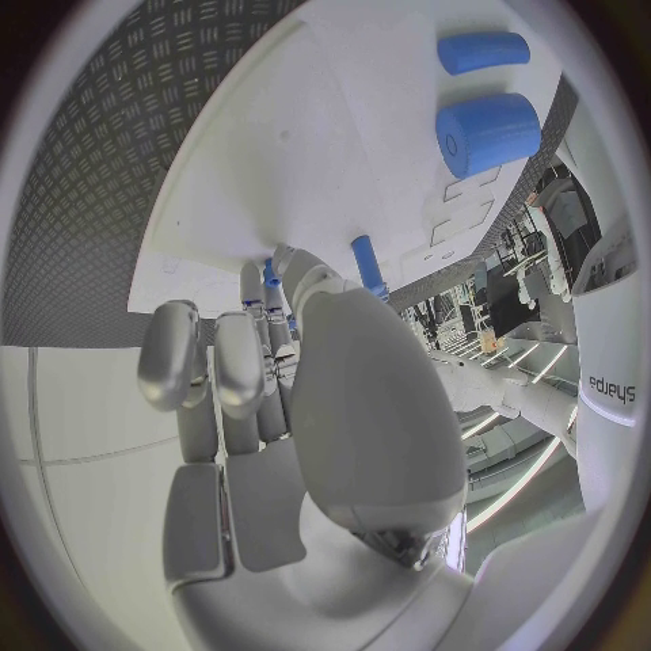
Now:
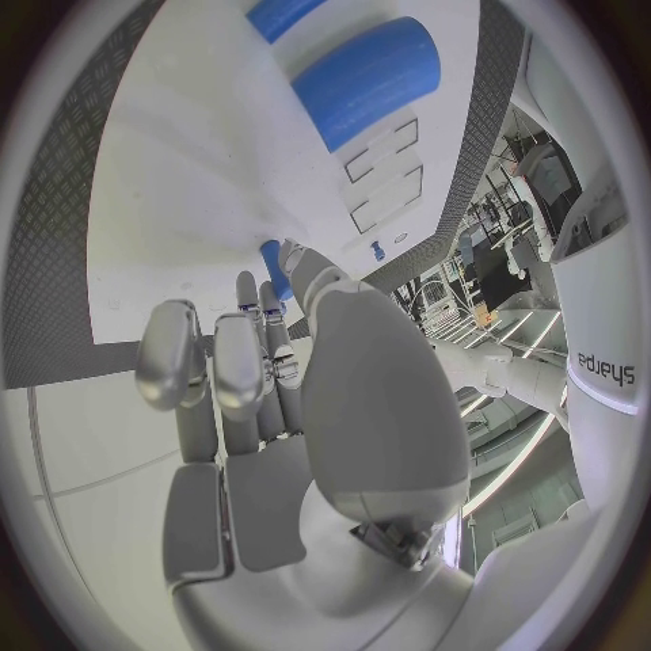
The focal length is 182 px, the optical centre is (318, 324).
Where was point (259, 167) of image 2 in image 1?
[387, 161]
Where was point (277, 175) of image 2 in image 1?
[395, 174]
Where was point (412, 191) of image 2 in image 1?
[478, 219]
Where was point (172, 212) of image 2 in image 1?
[292, 169]
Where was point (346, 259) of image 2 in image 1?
[401, 266]
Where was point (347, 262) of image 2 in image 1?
[401, 269]
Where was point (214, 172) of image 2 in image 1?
[351, 148]
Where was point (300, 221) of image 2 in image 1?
[388, 222]
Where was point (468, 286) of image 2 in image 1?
[478, 310]
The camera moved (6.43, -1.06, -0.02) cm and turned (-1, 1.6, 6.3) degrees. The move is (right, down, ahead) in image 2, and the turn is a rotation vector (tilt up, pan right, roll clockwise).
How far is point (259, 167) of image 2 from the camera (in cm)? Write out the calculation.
Same point in image 1: (387, 161)
Lens distortion: too large to triangulate
Estimated depth ~ 8.8 cm
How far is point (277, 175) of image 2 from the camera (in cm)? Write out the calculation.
Same point in image 1: (395, 174)
Lens distortion: too large to triangulate
Estimated depth ~ 9.8 cm
